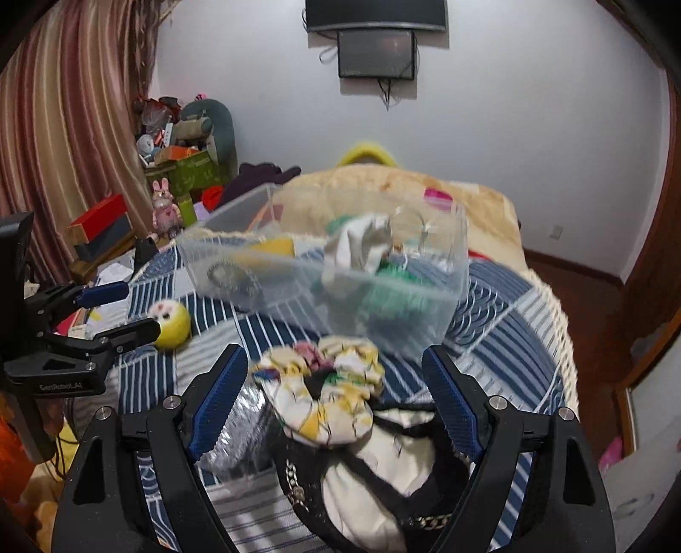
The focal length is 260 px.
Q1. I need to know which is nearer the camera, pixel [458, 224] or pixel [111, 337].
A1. pixel [111, 337]

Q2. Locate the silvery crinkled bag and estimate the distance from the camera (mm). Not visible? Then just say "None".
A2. [238, 430], 130 millimetres

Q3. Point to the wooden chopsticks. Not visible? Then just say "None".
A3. None

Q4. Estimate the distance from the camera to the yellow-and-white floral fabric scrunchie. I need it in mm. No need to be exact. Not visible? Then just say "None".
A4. 141 millimetres

